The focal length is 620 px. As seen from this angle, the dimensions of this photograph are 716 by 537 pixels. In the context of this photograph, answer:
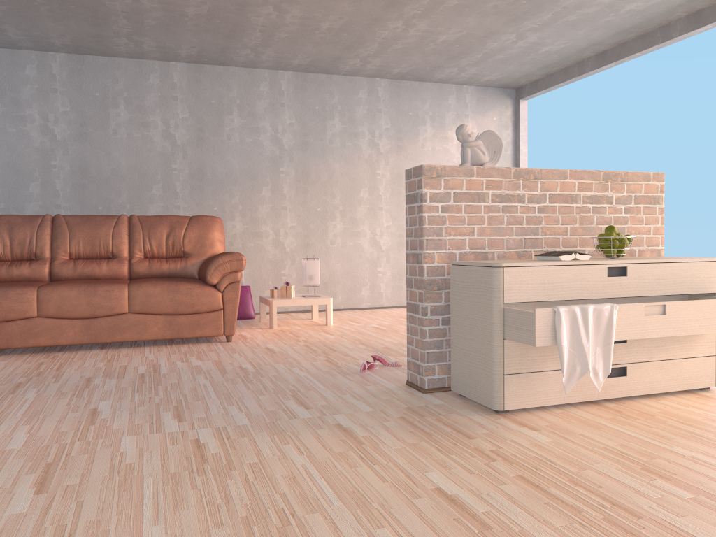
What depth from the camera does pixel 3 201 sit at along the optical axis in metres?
5.52

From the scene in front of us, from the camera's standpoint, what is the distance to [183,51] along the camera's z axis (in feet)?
18.5

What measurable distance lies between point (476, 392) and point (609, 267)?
2.59 feet

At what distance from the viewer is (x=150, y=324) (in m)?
4.29

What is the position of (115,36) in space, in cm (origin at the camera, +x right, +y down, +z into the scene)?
(-204, -195, 520)

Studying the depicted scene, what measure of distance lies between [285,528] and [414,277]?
5.28 ft

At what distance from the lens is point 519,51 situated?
5.76 m

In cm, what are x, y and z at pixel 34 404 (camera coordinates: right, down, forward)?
(-144, 61, 276)

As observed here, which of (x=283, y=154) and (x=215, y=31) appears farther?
(x=283, y=154)

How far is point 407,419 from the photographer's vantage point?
8.02 feet

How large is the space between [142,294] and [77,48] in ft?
8.78

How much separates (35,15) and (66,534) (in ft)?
14.7

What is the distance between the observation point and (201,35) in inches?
205

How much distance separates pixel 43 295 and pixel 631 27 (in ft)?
16.3

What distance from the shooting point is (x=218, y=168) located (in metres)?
6.11

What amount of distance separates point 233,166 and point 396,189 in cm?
176

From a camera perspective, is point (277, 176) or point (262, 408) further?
point (277, 176)

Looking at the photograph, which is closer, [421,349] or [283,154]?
[421,349]

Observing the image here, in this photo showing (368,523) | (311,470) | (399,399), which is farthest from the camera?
(399,399)

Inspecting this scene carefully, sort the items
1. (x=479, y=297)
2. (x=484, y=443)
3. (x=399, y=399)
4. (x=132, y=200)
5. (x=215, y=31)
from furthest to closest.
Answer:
(x=132, y=200), (x=215, y=31), (x=399, y=399), (x=479, y=297), (x=484, y=443)

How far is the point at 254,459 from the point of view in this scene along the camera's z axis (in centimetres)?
201

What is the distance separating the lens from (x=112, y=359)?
12.6 ft

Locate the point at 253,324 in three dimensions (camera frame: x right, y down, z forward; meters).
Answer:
(-0.93, 0.50, 5.53)
